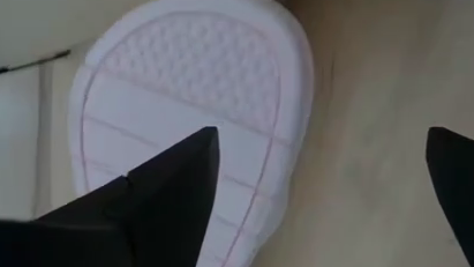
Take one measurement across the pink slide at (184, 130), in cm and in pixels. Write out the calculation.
Real span ≈ 9.4 cm
Endpoints: (71, 101), (296, 159)
Span in pixels = sqrt((296 - 71)^2 + (159 - 101)^2) = 232 px
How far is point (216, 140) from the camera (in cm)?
10.0
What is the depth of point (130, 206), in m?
0.061
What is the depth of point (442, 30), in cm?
17.9
